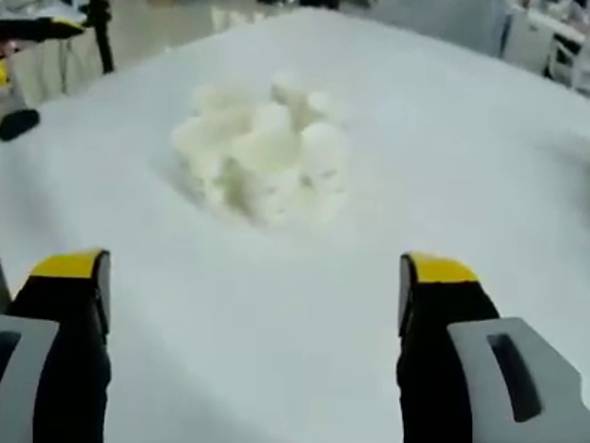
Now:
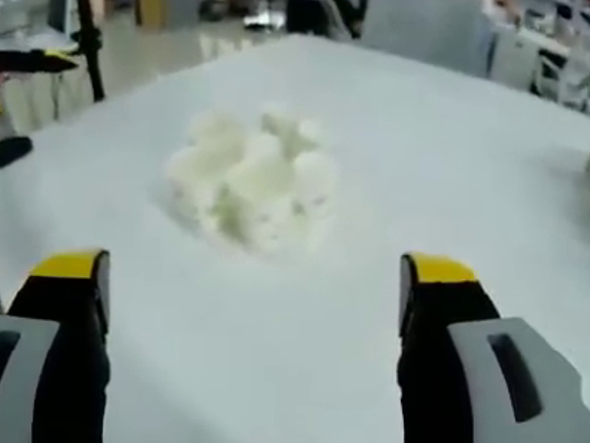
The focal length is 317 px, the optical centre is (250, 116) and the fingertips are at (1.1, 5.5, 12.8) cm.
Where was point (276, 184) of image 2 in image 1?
[283, 156]
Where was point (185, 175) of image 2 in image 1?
[191, 146]
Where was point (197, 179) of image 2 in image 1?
[203, 150]
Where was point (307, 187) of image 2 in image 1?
[316, 159]
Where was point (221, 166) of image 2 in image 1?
[227, 137]
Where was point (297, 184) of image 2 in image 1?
[305, 156]
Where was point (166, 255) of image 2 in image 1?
[170, 228]
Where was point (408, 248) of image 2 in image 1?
[410, 247]
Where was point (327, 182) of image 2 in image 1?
[336, 156]
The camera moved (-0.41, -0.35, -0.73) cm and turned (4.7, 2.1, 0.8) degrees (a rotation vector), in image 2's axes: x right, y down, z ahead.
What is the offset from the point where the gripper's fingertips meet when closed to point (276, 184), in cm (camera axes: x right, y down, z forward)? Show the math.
In image 1: (283, 156)
Lens distortion: small
Without the rotation = (283, 156) rotated by (-4.7, -2.1, -0.8) degrees = (272, 182)
Disparity in x = 272 - 276 = -4 px, too small to triangulate
Depth ~ 31.3 cm
Right of the camera = (x - centre x) * depth / focal length = (276 - 250) * 31.3 / 317 = 2.6 cm
Down from the camera = (y - centre y) * depth / focal length = (184 - 116) * 31.3 / 317 = 6.7 cm
Offset = (right, down, depth) - fingertips = (2.6, 6.7, 31.3) - (1.1, 5.5, 12.8) = (1.5, 1.2, 18.5) cm
Between the fingers? no
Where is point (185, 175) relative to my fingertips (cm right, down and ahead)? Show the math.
In image 1: (191, 146)
Lens distortion: small
Without the rotation = (191, 146) rotated by (-4.7, -2.1, -0.8) degrees = (179, 174)
Disparity in x = 179 - 185 = -6 px, too small to triangulate
Depth ~ 32.5 cm
Right of the camera ~ -6.9 cm
Down from the camera ~ 6.1 cm
Offset = (right, down, depth) - fingertips = (-6.9, 6.1, 32.5) - (1.1, 5.5, 12.8) = (-8.0, 0.6, 19.7) cm
Between the fingers? no
